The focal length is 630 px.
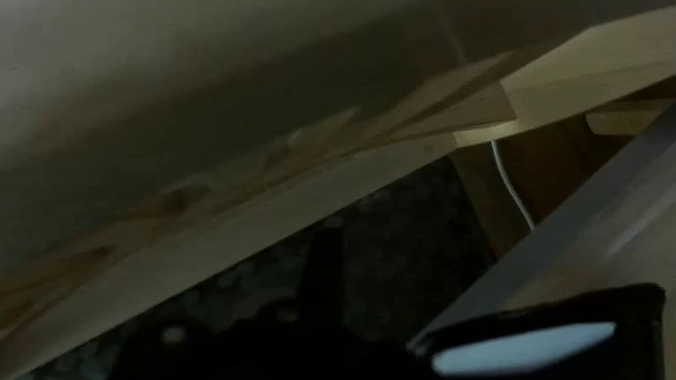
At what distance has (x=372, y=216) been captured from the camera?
0.53 m

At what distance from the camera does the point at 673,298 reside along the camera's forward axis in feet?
0.69

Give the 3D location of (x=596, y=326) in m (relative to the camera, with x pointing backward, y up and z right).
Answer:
(-0.176, -0.039, 0.075)

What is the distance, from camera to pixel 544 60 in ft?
1.31

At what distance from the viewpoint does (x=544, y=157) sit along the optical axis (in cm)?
111.9

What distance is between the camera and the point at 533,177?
3.666 ft

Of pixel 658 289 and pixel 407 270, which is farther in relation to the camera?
pixel 407 270

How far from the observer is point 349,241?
0.52 m

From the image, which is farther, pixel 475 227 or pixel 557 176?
pixel 557 176

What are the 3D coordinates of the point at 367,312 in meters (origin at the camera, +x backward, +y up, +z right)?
(-0.515, -0.101, 0.025)

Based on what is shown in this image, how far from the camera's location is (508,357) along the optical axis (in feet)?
0.56

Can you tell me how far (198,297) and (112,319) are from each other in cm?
6.1

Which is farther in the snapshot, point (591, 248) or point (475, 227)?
point (475, 227)

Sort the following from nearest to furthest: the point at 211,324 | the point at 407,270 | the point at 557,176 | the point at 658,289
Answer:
the point at 658,289
the point at 211,324
the point at 407,270
the point at 557,176

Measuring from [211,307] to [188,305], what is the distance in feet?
0.06

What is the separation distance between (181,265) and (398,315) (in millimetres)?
178

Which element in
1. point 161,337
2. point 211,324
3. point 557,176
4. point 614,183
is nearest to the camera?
point 161,337

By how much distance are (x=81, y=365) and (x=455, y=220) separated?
0.31 metres

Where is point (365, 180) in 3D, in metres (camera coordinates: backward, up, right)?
(-0.537, 0.009, 0.024)

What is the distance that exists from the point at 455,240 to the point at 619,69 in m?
0.26

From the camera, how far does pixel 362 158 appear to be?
548 millimetres

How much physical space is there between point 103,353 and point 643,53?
0.40 metres

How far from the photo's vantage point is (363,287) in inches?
20.35
